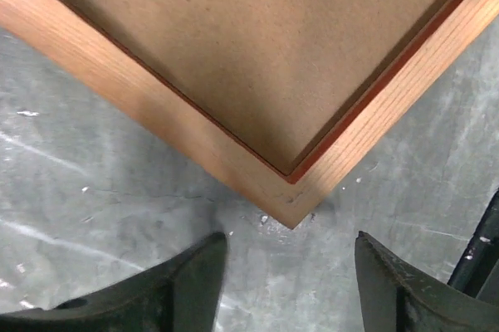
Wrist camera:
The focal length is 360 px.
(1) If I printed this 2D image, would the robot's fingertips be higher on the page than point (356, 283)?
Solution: Yes.
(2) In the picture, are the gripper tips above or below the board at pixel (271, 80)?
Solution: The gripper tips appear below the board at pixel (271, 80) in the picture.
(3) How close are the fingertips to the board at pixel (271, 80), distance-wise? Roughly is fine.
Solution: 6 cm, roughly.
